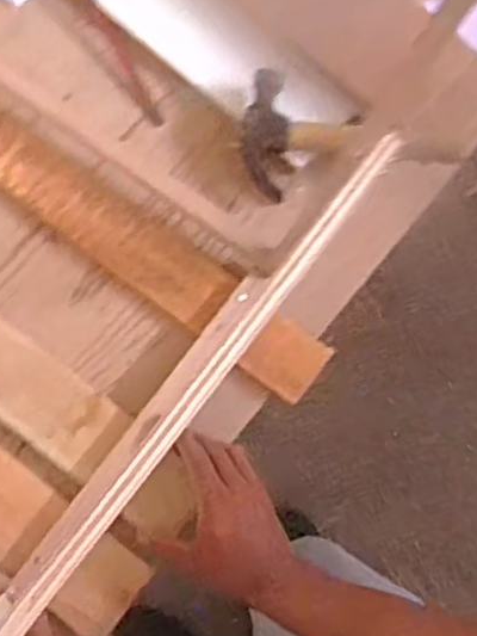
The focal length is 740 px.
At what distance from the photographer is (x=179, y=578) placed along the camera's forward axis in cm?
63.4

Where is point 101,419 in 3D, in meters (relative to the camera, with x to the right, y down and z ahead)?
(-0.127, 0.094, 0.669)

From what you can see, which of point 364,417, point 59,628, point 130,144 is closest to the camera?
point 59,628

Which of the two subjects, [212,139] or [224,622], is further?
[212,139]

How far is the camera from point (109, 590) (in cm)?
62.1

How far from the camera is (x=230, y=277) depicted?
0.701 meters

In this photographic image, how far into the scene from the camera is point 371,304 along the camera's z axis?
0.679 meters

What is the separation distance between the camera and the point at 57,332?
0.692 m

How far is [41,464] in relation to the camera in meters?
0.651

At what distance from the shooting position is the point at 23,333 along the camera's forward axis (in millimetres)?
684

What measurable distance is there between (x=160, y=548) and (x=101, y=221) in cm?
31.5

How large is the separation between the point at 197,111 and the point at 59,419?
0.350 m

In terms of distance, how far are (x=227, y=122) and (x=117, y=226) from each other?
164 mm

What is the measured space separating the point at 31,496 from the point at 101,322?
17.5 cm

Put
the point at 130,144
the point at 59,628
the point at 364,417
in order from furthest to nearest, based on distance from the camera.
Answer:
the point at 130,144
the point at 364,417
the point at 59,628

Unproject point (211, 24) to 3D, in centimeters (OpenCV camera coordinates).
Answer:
(-3.0, -30.6, 78.4)

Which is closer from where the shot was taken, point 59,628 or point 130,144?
point 59,628

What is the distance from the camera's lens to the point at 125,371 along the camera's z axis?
68.5 centimetres

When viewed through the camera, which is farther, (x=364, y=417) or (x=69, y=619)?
(x=364, y=417)

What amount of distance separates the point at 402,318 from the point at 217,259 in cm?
17.8

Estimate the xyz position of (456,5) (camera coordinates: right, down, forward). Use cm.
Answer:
(21.6, -31.3, 77.8)

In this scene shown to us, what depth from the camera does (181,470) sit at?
653 millimetres

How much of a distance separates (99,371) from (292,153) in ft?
0.953
